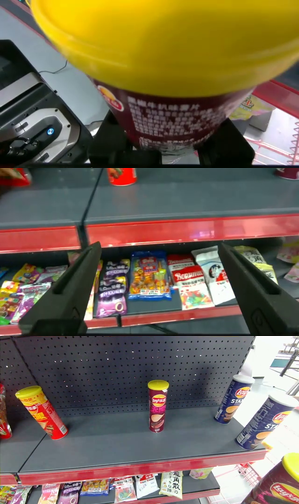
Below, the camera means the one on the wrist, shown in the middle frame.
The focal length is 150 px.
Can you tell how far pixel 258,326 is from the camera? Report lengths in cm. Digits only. 8.4
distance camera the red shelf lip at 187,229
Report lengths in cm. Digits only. 26.8
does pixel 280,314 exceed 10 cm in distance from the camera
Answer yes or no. No.
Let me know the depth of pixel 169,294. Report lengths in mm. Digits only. 583
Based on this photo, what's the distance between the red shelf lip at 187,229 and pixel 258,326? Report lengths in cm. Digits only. 20.3
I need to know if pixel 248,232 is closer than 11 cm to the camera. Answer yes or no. No.
